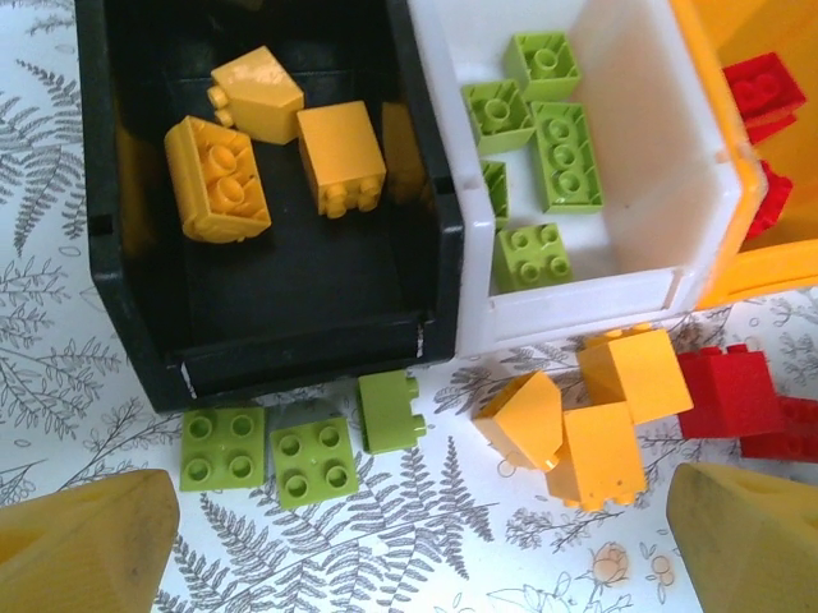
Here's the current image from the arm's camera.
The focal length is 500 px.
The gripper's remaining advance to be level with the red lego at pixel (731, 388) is 12.2 centimeters.
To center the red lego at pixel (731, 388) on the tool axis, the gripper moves 14.6 centimeters right and 6.3 centimeters down.
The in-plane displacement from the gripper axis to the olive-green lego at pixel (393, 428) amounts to 1.0 centimeters left and 5.9 centimeters down.
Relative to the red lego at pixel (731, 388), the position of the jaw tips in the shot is lower.
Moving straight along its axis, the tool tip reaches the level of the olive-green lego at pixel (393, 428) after 8.8 centimeters.
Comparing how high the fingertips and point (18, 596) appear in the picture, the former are higher.
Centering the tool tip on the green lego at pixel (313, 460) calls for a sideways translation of 4.2 centimeters left.
